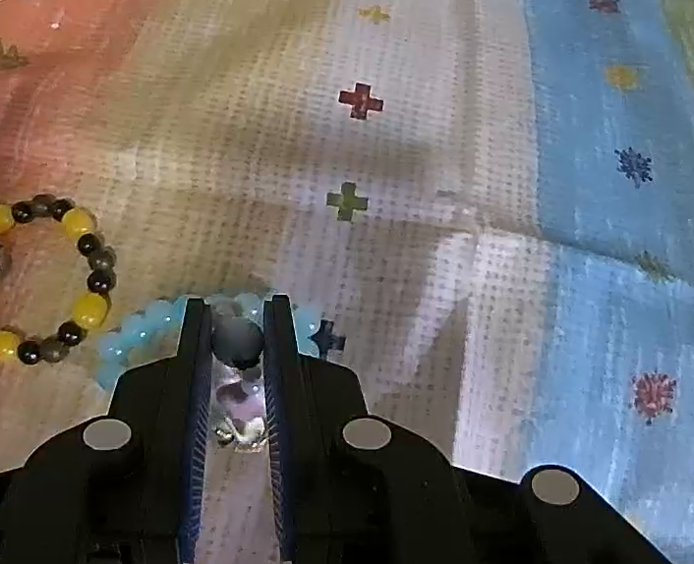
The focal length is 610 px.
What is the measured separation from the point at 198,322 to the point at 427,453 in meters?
0.051

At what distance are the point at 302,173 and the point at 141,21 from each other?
127mm

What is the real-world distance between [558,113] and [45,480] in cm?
27.4

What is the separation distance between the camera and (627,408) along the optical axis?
222 millimetres

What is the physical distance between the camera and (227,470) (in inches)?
7.84

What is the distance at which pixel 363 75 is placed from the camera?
26.9 cm

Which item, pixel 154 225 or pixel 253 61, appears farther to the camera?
pixel 253 61

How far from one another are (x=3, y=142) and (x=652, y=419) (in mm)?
305

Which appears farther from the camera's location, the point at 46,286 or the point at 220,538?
the point at 46,286

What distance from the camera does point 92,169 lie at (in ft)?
0.777

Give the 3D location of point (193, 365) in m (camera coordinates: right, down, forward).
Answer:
(-0.025, 0.014, 0.097)

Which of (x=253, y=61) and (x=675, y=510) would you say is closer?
(x=675, y=510)

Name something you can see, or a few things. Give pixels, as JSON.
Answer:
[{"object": "pale charm bracelet", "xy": [237, 399]}]

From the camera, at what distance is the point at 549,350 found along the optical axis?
22.4 centimetres

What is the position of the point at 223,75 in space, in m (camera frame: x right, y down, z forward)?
(-0.056, -0.095, 0.262)

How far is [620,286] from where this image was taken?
23.8 cm

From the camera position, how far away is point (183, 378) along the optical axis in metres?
0.094

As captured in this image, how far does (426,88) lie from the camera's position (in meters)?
0.271
